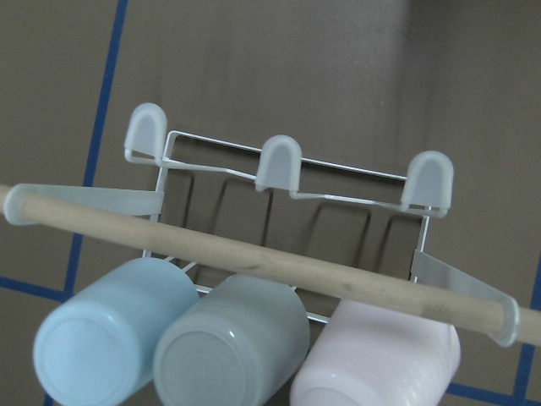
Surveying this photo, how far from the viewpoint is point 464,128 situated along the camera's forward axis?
0.322 m

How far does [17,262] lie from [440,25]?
43.7 centimetres

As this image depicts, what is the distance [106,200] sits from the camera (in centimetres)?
25.3

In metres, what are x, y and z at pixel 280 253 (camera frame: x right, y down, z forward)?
(0.004, 0.022, 0.169)

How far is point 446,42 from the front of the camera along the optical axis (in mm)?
325

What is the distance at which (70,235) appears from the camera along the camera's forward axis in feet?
1.199

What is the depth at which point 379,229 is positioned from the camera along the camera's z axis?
1.080 ft

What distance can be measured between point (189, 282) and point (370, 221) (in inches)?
6.25

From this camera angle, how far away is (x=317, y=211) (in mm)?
335

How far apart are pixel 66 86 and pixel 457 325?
1.231 feet

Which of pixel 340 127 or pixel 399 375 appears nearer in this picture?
pixel 399 375

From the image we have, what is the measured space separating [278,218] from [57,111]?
233 millimetres

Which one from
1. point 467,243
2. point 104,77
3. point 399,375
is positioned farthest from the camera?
point 104,77

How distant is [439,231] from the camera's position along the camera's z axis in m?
0.323

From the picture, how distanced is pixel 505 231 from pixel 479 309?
0.195 meters

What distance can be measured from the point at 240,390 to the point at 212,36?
292 mm

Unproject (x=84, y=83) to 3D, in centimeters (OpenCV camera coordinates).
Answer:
(-17.5, -11.1, 36.5)

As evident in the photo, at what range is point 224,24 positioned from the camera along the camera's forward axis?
0.349m

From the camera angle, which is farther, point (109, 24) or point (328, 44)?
point (109, 24)

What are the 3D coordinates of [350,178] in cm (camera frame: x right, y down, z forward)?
(6.7, -1.9, 33.3)

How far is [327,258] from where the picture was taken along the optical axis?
0.334m

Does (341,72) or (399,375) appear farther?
(341,72)

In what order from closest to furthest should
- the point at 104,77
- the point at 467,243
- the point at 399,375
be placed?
the point at 399,375
the point at 467,243
the point at 104,77
